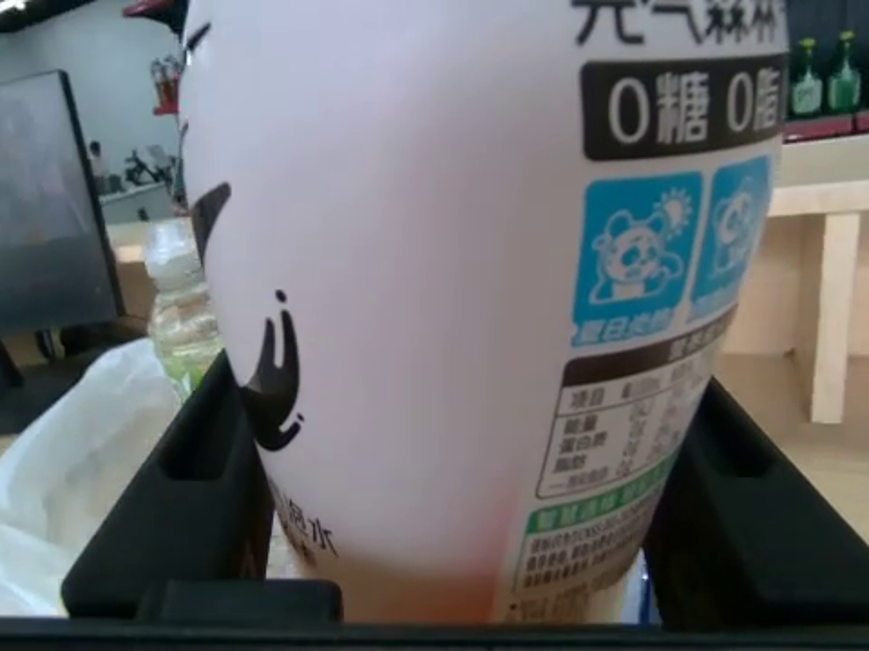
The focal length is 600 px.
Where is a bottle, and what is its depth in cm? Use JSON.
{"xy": [442, 290], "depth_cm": 5.6}
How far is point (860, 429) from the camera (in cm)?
40.6
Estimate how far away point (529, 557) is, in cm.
7.5
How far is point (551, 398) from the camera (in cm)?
6.2
